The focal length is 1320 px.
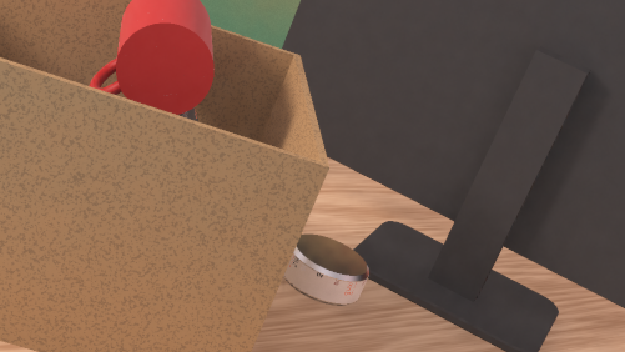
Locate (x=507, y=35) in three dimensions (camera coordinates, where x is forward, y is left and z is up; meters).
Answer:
(1.353, -0.197, 0.142)

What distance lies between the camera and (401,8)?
54.47 inches

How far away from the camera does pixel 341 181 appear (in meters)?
1.606

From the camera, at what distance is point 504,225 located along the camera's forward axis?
4.498 feet

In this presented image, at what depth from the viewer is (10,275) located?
98.8 cm

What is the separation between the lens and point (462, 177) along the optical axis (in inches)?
55.22

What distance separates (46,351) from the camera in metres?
1.017

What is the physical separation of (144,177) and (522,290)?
0.642 m

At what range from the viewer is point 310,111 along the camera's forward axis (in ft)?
3.533

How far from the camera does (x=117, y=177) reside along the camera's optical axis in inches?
37.94

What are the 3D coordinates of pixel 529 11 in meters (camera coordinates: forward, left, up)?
(1.340, -0.217, 0.164)

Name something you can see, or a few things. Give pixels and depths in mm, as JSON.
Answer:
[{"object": "mug", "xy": [162, 51], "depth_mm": 1060}, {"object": "monitor", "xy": [559, 112], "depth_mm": 1326}, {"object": "can", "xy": [327, 271], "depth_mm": 1272}]
